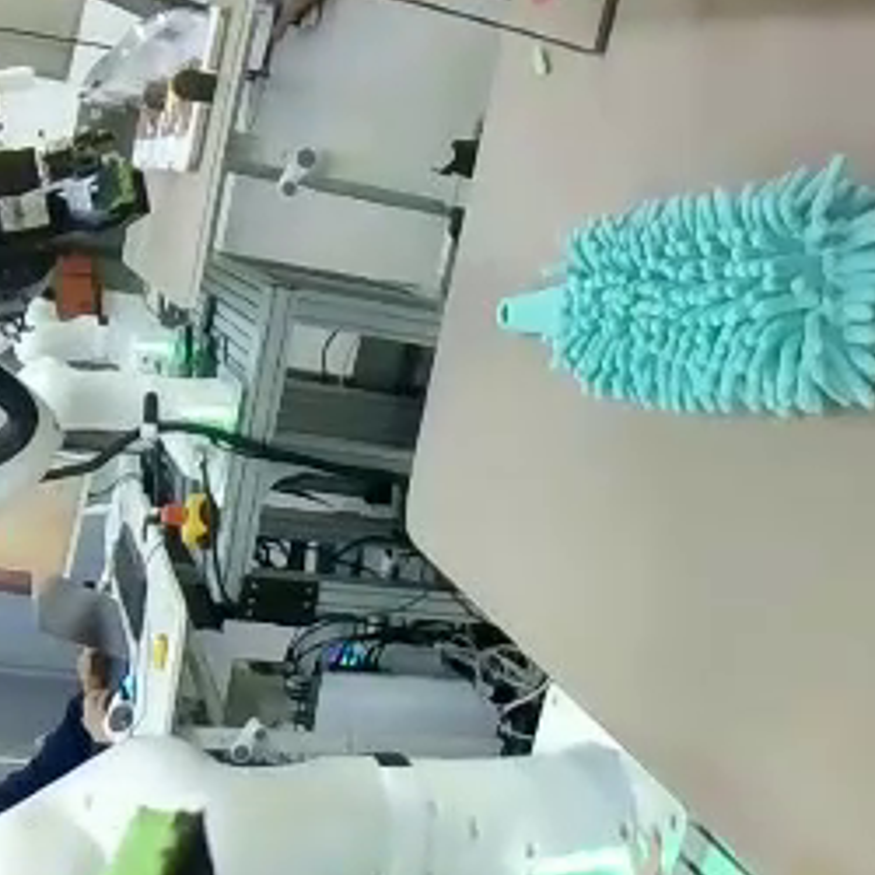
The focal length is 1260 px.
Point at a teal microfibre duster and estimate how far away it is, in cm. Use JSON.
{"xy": [747, 299], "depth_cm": 59.0}
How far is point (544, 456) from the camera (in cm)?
83.4
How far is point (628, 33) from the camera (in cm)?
78.6
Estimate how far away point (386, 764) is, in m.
0.893
